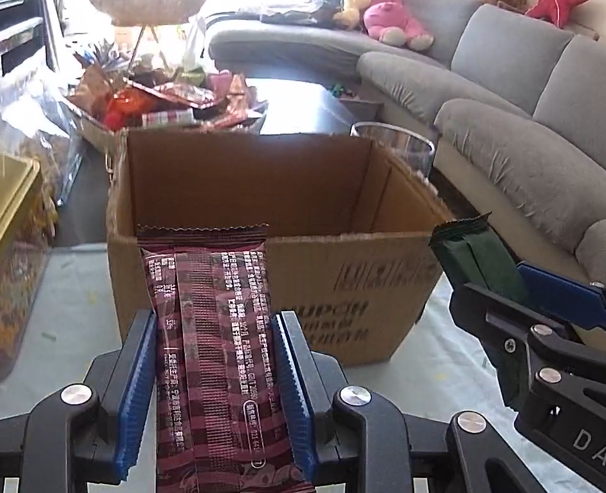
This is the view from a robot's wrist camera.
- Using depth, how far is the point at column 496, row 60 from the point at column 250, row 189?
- 182.9 cm
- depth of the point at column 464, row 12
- 184.2 cm
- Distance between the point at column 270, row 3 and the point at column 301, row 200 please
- 209.4 cm
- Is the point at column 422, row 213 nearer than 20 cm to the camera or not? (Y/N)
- N
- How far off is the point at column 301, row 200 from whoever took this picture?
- 37.9 cm
